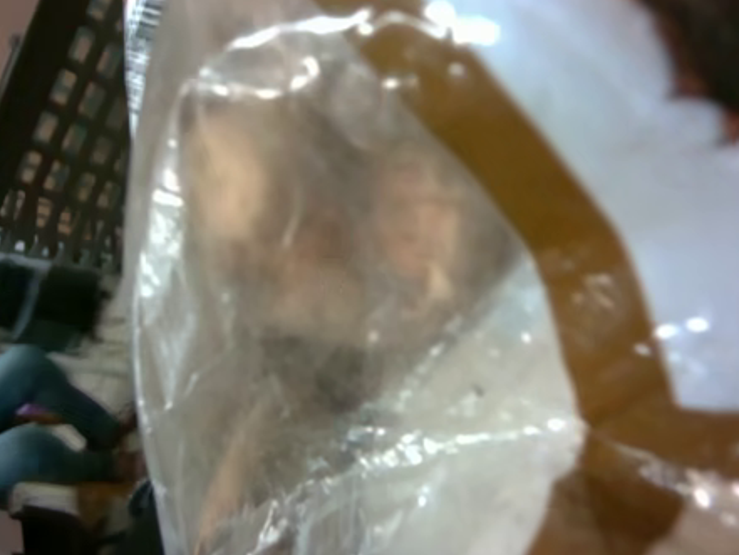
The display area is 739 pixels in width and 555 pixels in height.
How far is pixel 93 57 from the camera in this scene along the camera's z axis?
415 mm

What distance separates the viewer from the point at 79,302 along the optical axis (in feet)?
10.13

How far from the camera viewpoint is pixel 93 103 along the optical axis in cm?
43.6

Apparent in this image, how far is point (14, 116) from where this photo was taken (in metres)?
0.41

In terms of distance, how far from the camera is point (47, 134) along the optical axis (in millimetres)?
430

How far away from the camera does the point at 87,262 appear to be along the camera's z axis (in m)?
0.49

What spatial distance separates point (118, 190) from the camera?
0.48 meters

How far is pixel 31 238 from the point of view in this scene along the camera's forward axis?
18.14 inches
